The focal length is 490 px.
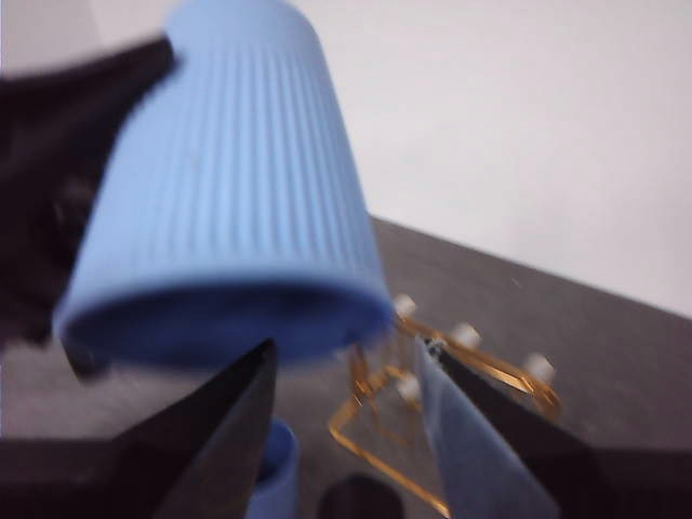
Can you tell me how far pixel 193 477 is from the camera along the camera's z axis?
7.7cm

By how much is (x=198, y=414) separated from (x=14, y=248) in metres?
0.097

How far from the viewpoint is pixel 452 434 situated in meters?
0.105

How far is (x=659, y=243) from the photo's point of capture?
2.278 feet

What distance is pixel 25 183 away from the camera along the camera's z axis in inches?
5.27

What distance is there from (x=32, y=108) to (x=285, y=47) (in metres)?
0.074

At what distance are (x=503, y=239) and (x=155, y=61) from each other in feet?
2.573

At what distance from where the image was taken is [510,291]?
784 millimetres

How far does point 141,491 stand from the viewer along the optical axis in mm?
61

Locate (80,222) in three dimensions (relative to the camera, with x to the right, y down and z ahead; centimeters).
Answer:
(-8.7, -1.1, 15.5)

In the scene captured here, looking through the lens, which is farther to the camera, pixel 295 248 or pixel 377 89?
pixel 377 89

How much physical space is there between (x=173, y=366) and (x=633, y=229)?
0.727 meters

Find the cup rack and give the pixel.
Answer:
(455, 345)

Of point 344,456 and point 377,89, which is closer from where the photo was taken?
point 344,456

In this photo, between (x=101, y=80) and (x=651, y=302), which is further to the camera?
(x=651, y=302)

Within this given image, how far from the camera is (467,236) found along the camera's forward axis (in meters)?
0.897

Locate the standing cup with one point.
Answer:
[276, 475]

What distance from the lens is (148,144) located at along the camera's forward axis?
11.9cm

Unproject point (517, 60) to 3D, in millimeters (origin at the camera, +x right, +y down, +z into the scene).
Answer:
(229, -279, 689)
